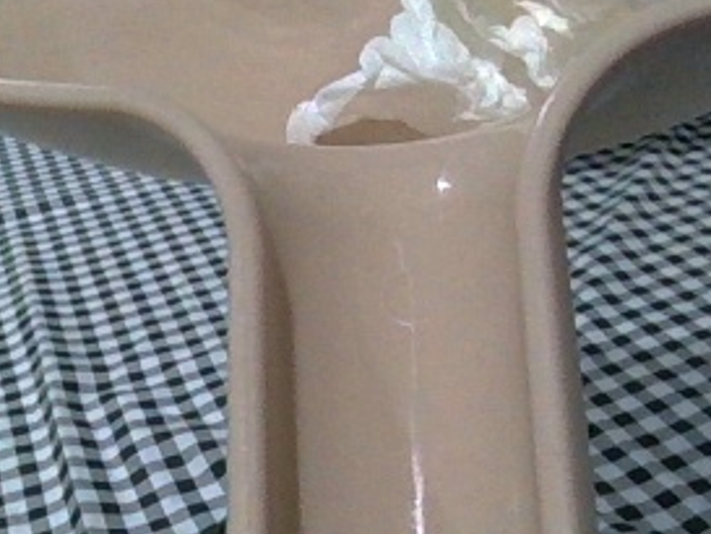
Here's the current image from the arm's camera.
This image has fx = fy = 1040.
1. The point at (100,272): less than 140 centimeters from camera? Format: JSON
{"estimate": true}
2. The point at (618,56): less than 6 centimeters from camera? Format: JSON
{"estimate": false}
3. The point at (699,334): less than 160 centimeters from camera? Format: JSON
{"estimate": true}
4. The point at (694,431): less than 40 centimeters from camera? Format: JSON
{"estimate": false}
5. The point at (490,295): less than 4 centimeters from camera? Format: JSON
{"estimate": false}
